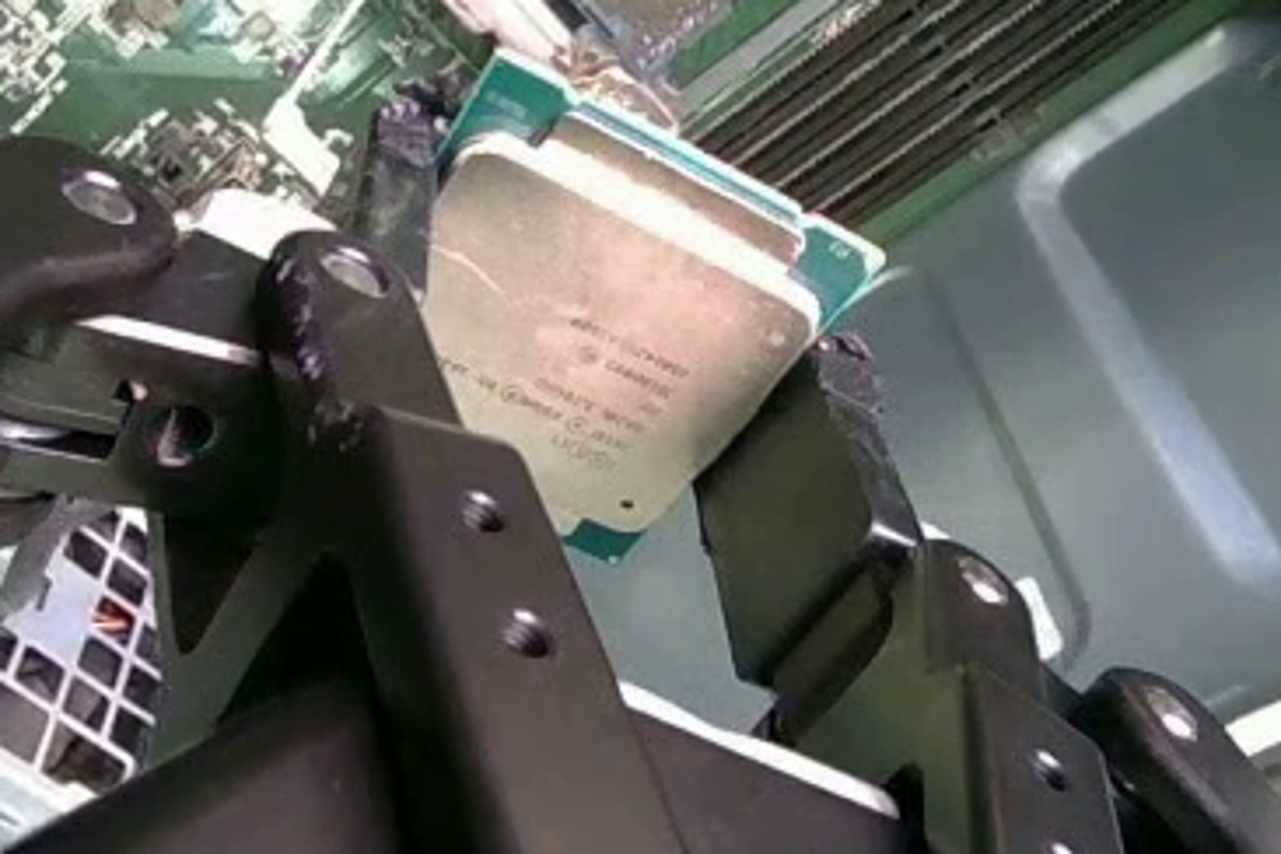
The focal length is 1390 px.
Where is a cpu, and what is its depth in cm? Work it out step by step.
Pixel: (617, 313)
Edge pixels: (448, 142), (750, 418)
Span in the image = √((750 - 448)² + (418 - 142)²) = 409 px
Actual span ≈ 4.5 cm
Depth = focal length × actual span / span in the image = 1390 × 4.5 / 409 = 15.3 cm
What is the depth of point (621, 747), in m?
0.074
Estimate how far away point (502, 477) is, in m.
0.091
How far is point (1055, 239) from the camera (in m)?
0.269
